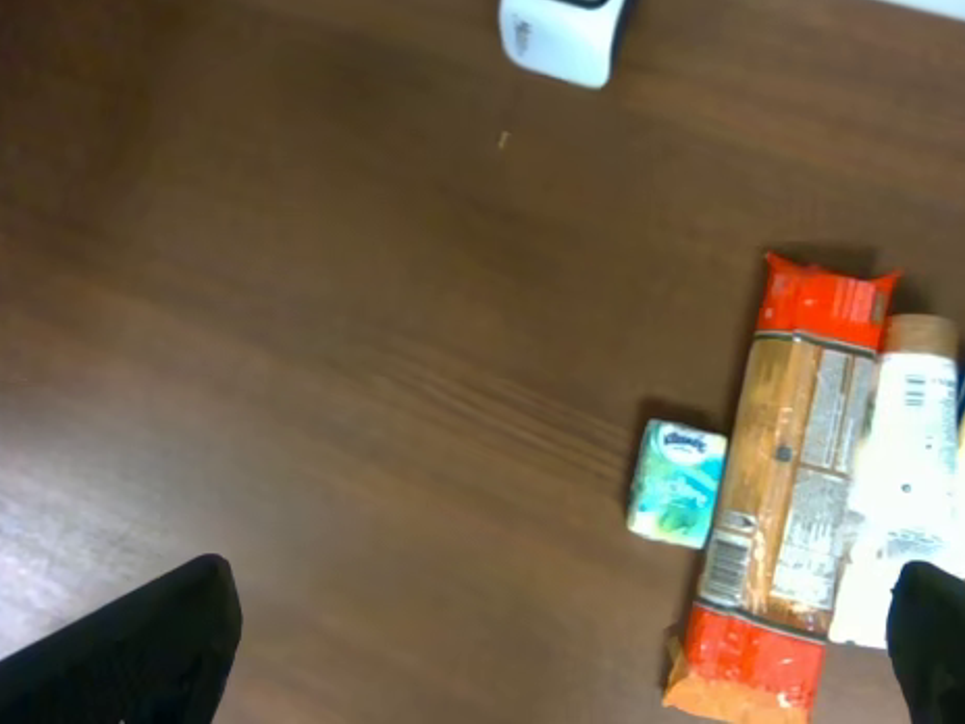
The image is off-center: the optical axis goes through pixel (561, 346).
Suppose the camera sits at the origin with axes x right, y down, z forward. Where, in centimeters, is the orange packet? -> (14.3, 10.0, 42.6)
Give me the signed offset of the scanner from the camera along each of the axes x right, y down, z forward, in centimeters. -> (0.4, -23.3, 48.9)
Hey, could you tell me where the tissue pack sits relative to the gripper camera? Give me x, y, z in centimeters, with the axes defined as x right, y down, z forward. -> (7.6, 8.9, 44.8)
